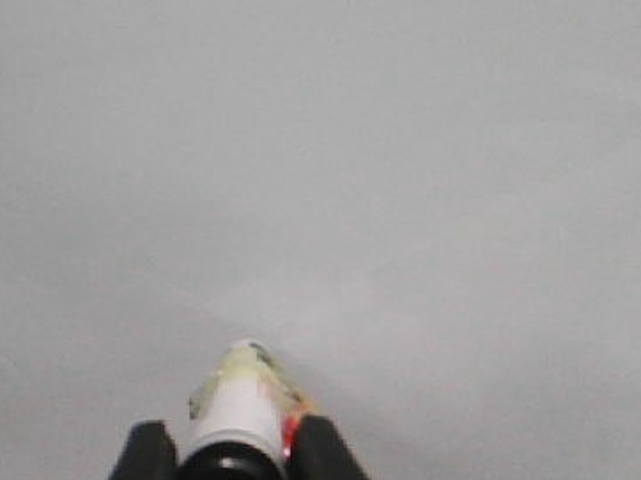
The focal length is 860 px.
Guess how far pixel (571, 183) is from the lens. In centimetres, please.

19.3 cm.

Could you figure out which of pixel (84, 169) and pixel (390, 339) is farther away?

Pixel (84, 169).

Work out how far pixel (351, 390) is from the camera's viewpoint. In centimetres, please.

24.1 cm.

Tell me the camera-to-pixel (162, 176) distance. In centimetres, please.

25.9 cm.

